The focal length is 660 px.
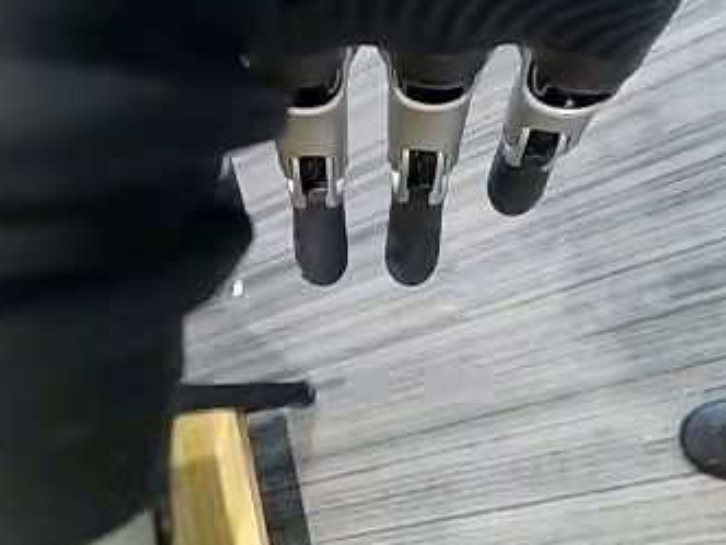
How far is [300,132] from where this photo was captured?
0.405 feet

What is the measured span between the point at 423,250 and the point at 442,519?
1.558ft

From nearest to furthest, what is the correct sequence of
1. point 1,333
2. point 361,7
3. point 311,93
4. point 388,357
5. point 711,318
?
point 1,333 → point 361,7 → point 311,93 → point 711,318 → point 388,357

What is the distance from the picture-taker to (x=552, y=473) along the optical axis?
21.08 inches

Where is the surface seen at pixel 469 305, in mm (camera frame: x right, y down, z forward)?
(95, 30, 585)

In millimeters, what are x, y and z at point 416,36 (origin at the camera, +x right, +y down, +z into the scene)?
(7, -29, 80)

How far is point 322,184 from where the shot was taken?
0.14m

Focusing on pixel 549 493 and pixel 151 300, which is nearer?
pixel 151 300

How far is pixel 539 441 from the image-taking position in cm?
54.3

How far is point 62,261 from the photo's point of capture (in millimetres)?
49

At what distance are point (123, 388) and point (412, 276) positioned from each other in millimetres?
122

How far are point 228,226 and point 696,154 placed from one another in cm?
52.6

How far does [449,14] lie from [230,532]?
572 mm

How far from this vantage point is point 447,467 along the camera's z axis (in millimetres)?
580

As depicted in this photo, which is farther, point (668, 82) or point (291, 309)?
point (291, 309)

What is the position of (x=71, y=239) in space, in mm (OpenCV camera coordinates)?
(-22, -2, 50)

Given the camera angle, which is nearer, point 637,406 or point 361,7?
point 361,7

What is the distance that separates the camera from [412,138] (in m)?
0.13

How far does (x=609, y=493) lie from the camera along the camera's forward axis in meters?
0.51

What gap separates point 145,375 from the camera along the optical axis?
0.192 ft

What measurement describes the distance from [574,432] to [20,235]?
538mm

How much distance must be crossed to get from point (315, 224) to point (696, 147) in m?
0.45

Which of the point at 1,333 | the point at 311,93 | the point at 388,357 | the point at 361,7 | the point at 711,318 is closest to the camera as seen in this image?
the point at 1,333
